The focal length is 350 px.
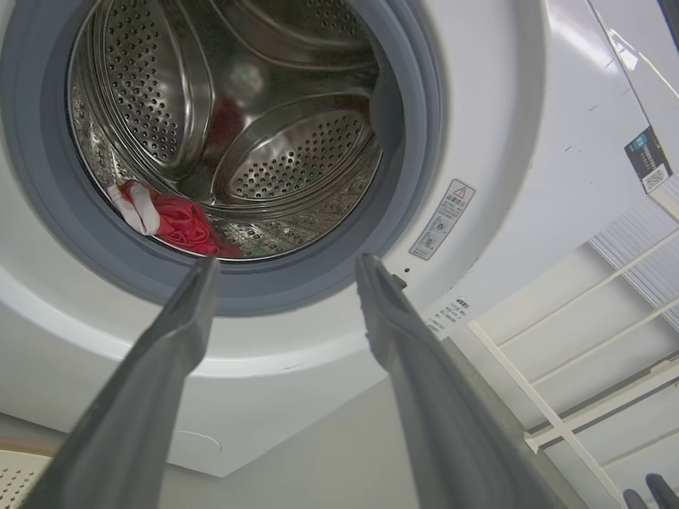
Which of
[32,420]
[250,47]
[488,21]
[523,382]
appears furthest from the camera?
[523,382]

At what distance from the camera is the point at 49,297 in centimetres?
31.3

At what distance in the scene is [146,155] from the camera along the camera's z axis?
617 millimetres

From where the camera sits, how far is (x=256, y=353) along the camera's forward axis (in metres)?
0.41

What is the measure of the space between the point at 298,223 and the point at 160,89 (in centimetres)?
34.5

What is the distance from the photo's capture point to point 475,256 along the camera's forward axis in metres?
0.35

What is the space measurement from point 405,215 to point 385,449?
0.87 meters

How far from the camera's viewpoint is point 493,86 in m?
0.27

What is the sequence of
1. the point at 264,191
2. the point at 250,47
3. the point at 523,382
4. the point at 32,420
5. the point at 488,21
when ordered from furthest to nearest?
the point at 523,382, the point at 264,191, the point at 250,47, the point at 32,420, the point at 488,21

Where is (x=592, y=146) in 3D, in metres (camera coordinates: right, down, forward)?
(0.203, -0.087, 0.299)

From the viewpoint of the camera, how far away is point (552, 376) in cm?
237.5

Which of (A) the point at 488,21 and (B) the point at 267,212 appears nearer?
(A) the point at 488,21

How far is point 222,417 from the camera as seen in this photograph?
44.9cm

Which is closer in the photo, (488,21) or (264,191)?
(488,21)

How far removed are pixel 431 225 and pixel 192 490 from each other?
561 millimetres

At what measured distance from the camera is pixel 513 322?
7.635 ft

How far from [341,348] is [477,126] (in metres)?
0.27

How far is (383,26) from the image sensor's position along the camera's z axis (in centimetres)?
23.4

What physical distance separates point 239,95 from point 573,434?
2732 mm

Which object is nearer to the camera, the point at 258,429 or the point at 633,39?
the point at 633,39

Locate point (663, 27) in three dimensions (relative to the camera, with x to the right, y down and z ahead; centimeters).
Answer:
(23.1, -16.2, 25.7)

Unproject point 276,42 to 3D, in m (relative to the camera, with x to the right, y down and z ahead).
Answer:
(-0.102, -0.349, 0.552)

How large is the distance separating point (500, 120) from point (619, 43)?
8.9 cm
